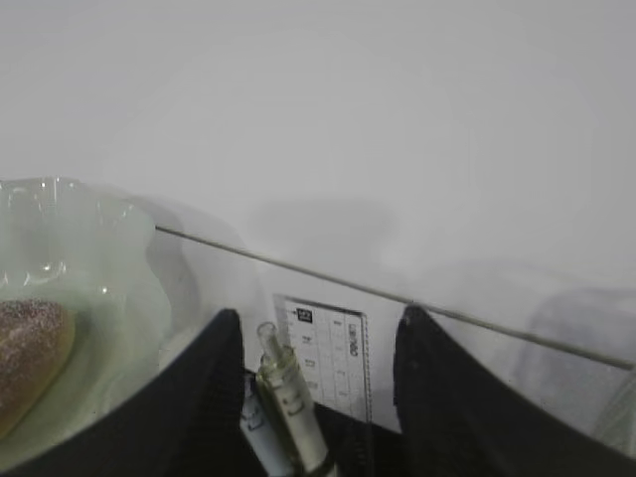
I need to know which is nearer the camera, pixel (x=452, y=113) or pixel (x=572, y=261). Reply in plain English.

Pixel (x=572, y=261), I think.

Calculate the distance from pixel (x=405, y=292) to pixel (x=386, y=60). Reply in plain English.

Just about 233 mm.

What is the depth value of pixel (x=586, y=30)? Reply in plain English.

Around 434 mm.

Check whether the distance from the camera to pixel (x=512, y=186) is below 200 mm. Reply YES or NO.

NO.

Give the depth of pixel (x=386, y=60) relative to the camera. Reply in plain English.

441 mm from the camera.

